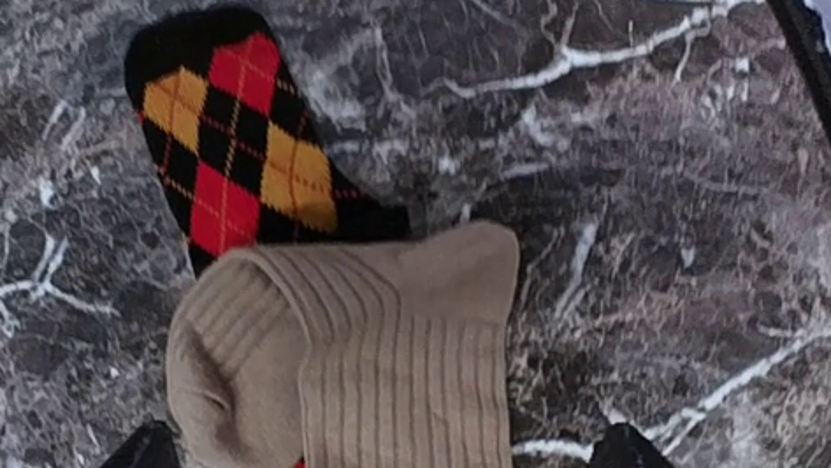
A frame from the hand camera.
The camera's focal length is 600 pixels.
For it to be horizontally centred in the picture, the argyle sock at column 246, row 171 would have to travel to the right.
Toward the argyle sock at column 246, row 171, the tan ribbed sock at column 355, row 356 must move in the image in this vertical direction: up.
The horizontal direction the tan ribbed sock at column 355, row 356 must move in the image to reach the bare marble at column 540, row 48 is right.
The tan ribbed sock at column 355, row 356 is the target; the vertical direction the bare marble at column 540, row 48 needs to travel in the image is down.
